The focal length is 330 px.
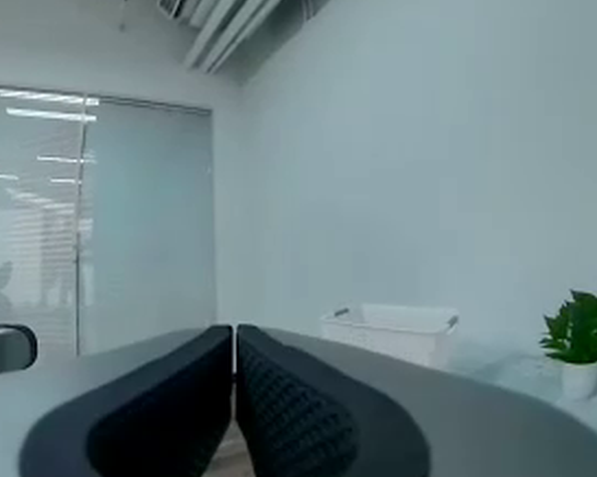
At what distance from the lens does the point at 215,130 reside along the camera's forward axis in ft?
8.998

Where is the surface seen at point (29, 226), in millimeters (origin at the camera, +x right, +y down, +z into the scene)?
(-1908, 4, 1912)

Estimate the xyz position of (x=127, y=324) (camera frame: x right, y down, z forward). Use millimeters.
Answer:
(-1256, 705, 2324)

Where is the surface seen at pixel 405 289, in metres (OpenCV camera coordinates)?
(0.484, 0.239, 1.533)

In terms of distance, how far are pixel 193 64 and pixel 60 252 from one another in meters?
1.946

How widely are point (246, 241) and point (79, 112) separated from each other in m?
1.758

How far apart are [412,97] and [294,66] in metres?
1.092

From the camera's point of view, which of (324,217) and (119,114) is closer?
(324,217)

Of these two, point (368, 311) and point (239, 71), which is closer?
point (368, 311)

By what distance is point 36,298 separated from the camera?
1.947 metres

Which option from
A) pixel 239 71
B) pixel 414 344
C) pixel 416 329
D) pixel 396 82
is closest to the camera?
pixel 414 344

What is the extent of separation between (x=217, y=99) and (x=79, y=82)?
1.239 m

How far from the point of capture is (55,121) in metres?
1.983

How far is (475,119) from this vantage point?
1176 mm

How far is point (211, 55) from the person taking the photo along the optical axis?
96.56 inches

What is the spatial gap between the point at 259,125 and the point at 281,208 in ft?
2.563

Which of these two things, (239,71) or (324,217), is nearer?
(324,217)

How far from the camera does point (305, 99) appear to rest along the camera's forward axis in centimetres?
206.1

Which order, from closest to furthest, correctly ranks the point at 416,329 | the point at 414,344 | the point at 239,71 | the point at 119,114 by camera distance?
the point at 414,344 < the point at 416,329 < the point at 119,114 < the point at 239,71

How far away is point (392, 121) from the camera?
1.510m

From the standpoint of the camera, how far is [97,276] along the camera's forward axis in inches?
86.46

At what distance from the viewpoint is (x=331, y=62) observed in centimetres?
182.3

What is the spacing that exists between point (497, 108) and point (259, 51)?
2.172 m
